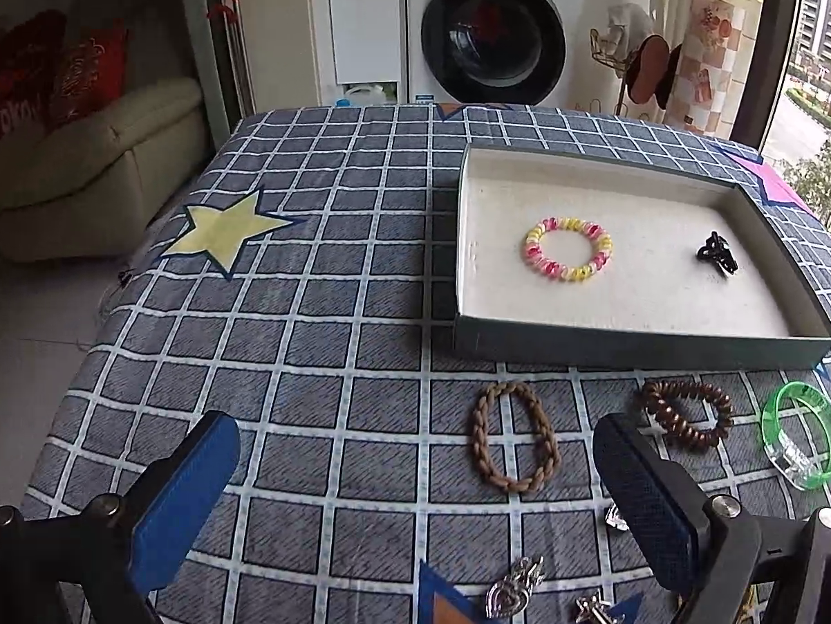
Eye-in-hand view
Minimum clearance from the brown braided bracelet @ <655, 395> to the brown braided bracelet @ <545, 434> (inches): 2.2 inches
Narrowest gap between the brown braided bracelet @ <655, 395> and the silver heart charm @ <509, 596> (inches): 3.7 inches
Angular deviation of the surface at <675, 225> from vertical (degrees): 89 degrees
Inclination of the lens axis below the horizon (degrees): 48 degrees
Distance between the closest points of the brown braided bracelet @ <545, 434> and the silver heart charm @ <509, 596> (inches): 1.3 inches
